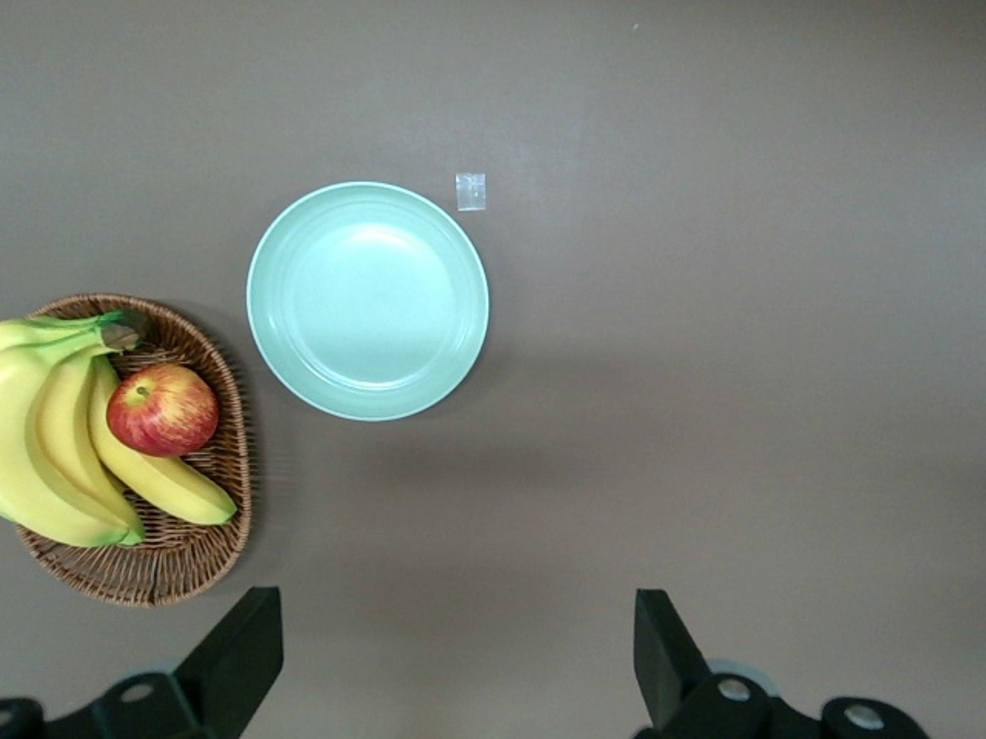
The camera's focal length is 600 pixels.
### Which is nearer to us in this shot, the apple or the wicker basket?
the apple

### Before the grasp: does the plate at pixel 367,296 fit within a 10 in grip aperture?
yes

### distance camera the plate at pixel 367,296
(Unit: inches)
20.2 in

